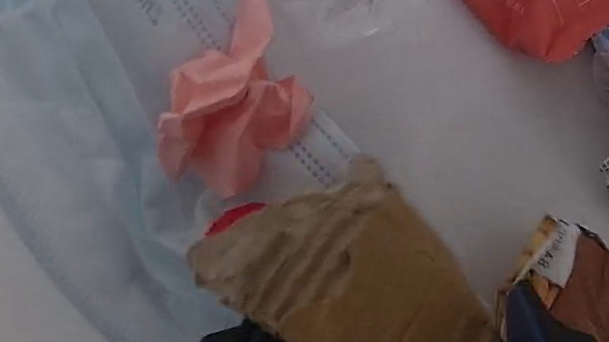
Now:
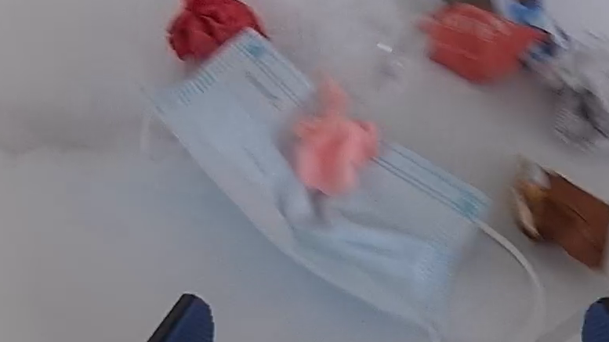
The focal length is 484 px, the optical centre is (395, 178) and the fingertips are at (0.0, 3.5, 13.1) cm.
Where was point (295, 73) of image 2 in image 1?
out of view
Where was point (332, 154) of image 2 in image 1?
[221, 121]
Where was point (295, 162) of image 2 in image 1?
[158, 121]
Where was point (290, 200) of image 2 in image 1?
[138, 181]
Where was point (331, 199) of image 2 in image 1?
[205, 193]
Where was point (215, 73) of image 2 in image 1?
out of view
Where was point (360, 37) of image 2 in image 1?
out of view
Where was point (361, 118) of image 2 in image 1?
[289, 69]
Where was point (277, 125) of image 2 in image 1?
[146, 52]
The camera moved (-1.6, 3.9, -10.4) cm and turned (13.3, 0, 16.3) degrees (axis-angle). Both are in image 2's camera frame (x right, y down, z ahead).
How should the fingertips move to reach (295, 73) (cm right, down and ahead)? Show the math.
Same point in image 1: out of view, so can't triangulate
Depth by eye ≈ 23.5 cm
Right of the camera ≈ -5.1 cm
Down from the camera ≈ -5.3 cm
From the fingertips = (right, down, depth) - fingertips = (-5.1, -5.3, 23.5) - (0.0, 3.5, 13.1) = (-5.1, -8.8, 10.4) cm
Between the fingers? no
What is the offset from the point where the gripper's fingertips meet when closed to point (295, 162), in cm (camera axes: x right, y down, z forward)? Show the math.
Same point in image 1: (158, 121)
Lens distortion: large, but it has little effect on this depth
Without the rotation = (158, 121) rotated by (-13.3, 0, -16.3) degrees = (164, 303)
Shift in y = 303 - 162 = 141 px
Pixels from centre = 303 - 178 = 125 px
Depth = (focal length · move down - pixels from centre · move ahead) / shift = (484 · 3.9 - 125 · (-10.4)) / 141 = (1887.6 - (-1300)) / 141 = 3187.6 / 141 = 22.6 cm
Right of the camera = (x - centre x) · depth / focal length = (295 - 395) · 22.6 / 484 = -4.7 cm
Down from the camera = (y - centre y) · depth / focal length = (162 - 178) · 22.6 / 484 = -0.7 cm
From the fingertips = (right, down, depth) - fingertips = (-4.7, -0.7, 22.6) - (0.0, 3.5, 13.1) = (-4.7, -4.2, 9.5) cm
Between the fingers? no
